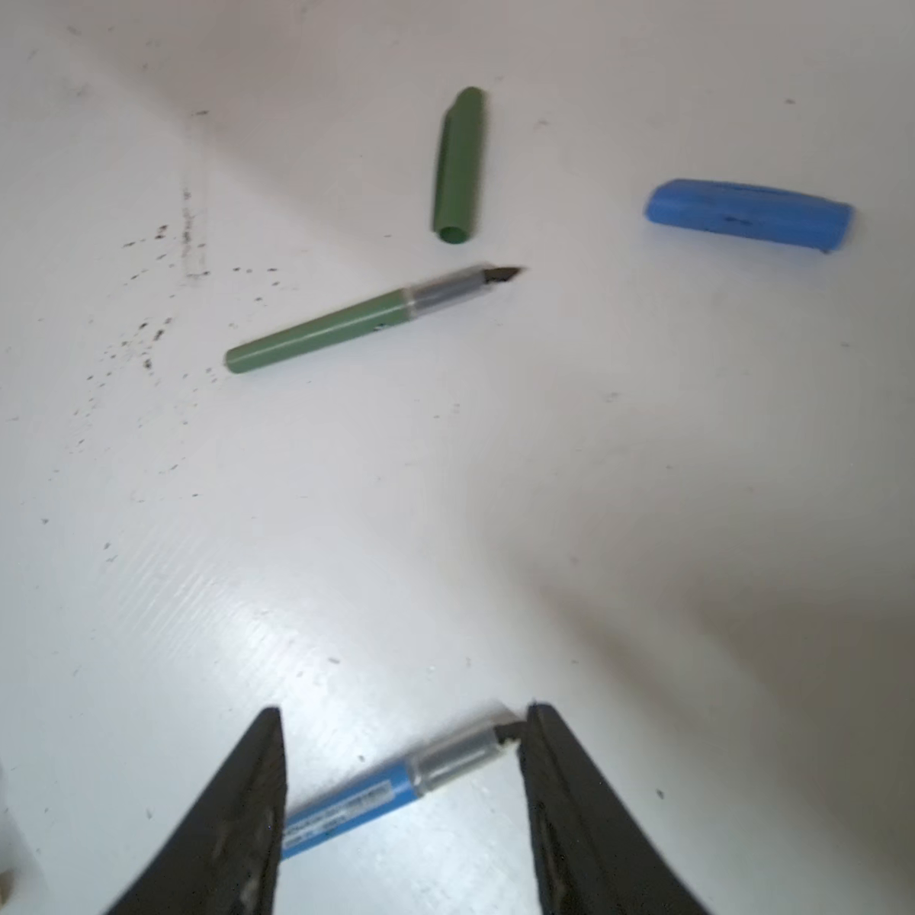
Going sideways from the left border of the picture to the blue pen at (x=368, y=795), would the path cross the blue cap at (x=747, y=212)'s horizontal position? no
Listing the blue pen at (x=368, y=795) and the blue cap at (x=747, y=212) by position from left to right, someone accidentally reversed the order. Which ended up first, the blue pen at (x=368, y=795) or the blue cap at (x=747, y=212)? the blue cap
